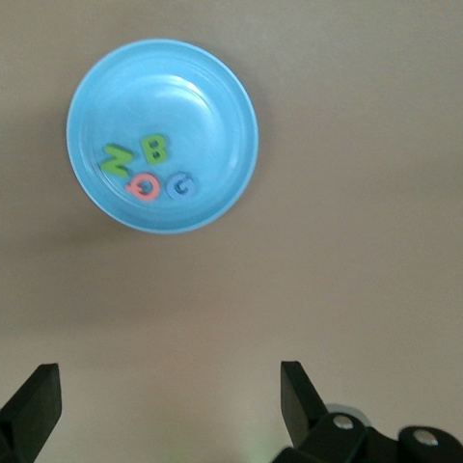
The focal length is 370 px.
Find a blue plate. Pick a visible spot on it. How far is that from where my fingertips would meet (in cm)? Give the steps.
Where the fingertips would meet: pixel (170, 369), depth ≈ 16.4 cm
Blue plate: pixel (161, 125), depth ≈ 40.2 cm
Forward = object depth - fingertip depth = 40.2 - 16.4 = 23.8 cm
Right of the fingertips ≈ -2.5 cm
Down from the fingertips ≈ -17.5 cm
Straight-line distance = √(forward² + right² + down²) = √(23.8² + (-2.5)² + (-17.5)²) = 29.6 cm
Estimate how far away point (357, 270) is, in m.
0.468
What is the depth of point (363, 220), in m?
0.443
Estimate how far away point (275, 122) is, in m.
0.402
